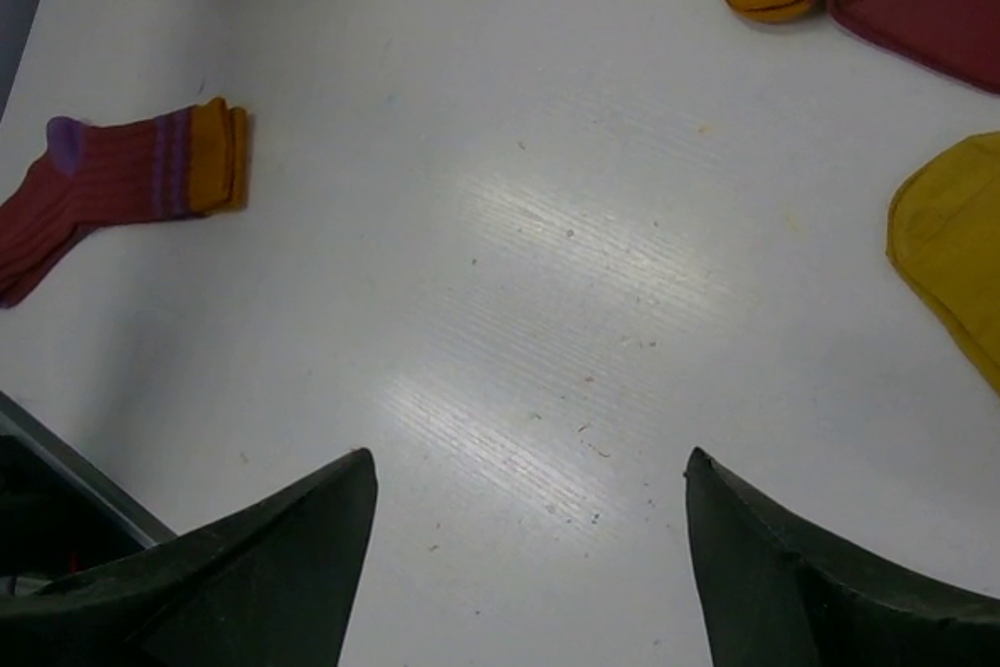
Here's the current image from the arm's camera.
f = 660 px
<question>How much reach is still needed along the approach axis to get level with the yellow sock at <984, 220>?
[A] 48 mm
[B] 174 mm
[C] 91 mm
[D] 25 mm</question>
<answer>B</answer>
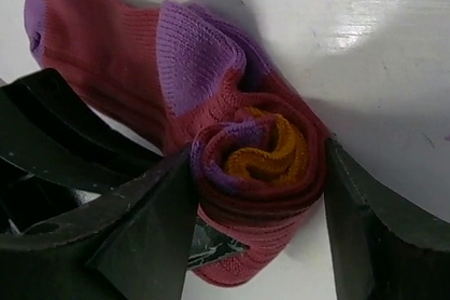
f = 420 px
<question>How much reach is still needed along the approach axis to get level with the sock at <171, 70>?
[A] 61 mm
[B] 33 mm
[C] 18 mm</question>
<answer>B</answer>
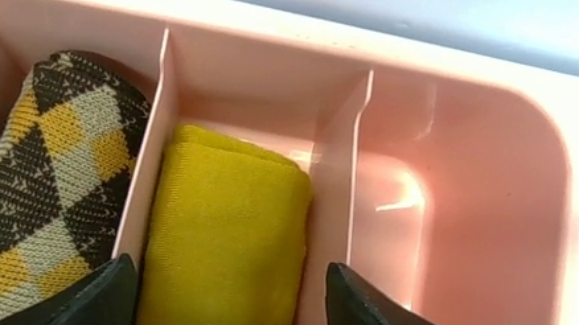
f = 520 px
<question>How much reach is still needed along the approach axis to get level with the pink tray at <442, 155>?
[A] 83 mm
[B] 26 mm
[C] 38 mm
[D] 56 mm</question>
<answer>D</answer>
